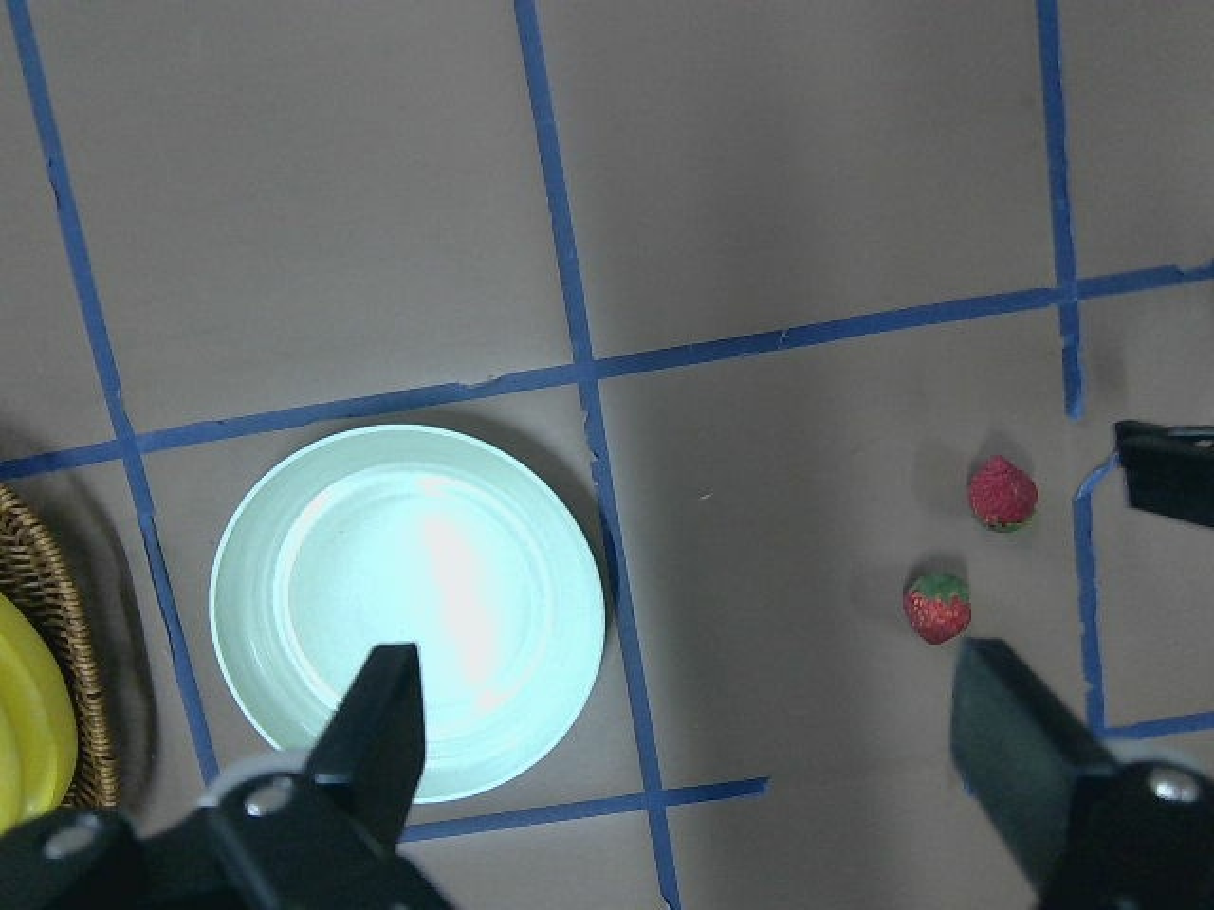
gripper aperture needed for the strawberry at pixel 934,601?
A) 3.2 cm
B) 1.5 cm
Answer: A
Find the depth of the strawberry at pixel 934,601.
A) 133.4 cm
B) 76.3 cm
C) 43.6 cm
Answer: C
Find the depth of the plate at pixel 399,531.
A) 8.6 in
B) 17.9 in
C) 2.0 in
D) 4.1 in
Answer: B
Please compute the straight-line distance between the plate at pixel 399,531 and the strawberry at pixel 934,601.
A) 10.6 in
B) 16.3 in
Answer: A
